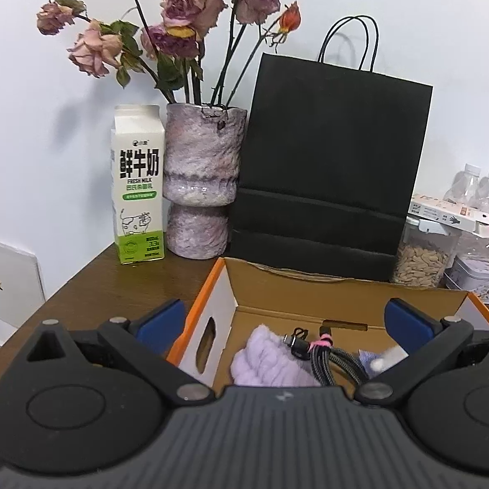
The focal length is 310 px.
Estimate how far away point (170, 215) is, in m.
0.47
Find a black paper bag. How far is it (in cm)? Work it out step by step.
Pixel: (329, 163)
Edge pixels: (240, 154), (413, 186)
Size in the image = √((413 − 240)² + (186 − 154)²) = 176 px
Actual size ≈ 25.3 cm
Depth = focal length × actual size ÷ size in the image = 310 × 25.3 ÷ 176 = 44.6 cm
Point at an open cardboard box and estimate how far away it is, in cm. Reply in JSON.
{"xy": [308, 293], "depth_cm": 36.3}
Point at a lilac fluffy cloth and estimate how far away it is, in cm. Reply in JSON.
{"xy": [266, 359], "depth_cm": 23.2}
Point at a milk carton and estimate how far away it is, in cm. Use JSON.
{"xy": [139, 184], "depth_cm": 40.1}
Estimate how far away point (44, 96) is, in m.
0.50
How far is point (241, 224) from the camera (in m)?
0.46
